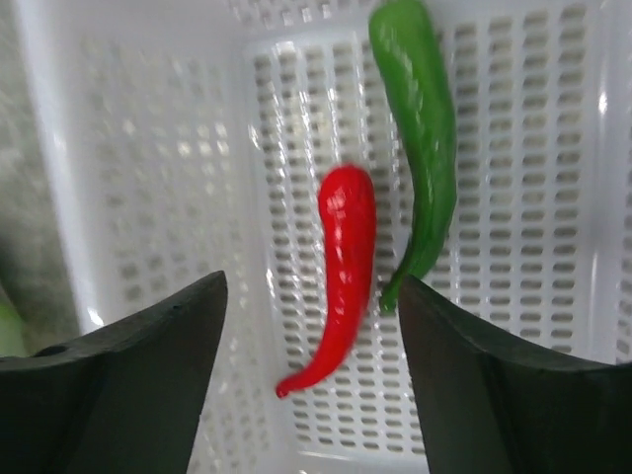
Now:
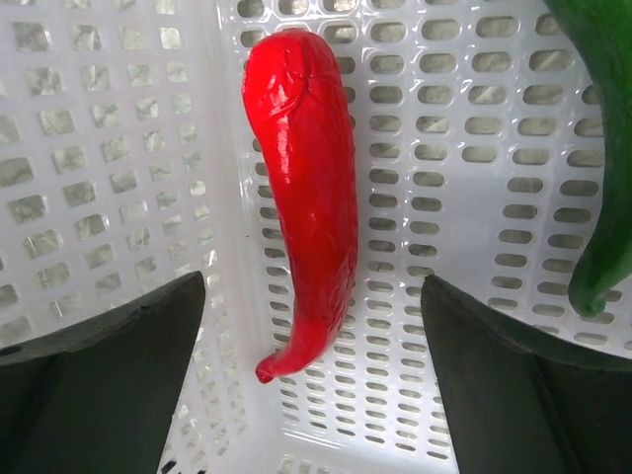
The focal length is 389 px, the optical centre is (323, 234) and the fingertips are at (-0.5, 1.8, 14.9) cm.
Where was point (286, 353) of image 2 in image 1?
[307, 369]
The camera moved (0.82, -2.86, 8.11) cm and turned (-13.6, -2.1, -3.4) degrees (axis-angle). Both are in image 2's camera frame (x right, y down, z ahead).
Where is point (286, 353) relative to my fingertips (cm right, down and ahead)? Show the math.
Match in image 1: (307, 369)
Lens distortion: small
Corrected for the turn = (307, 369) rotated by (13.6, 2.1, 3.4) degrees = (317, 271)
Shift in y = 271 - 353 = -82 px
Pixels from centre = 271 - 234 = 37 px
Depth = (focal length * move down - pixels from centre * move ahead) / shift = (389 * (-2.86) - 37 * 8.11) / (-82) = (-1112.54 - 300.07) / (-82) = -1412.61 / (-82) = 17.2 cm
Right of the camera = (x - centre x) * depth / focal length = (286 - 323) * 17.2 / 389 = -1.6 cm
Down from the camera = (y - centre y) * depth / focal length = (353 - 234) * 17.2 / 389 = 5.3 cm
From the fingertips = (right, down, depth) - fingertips = (-1.6, 5.3, 17.2) - (-0.5, 1.8, 14.9) = (-1.1, 3.5, 2.3) cm
Is that point where the fingertips would close? no
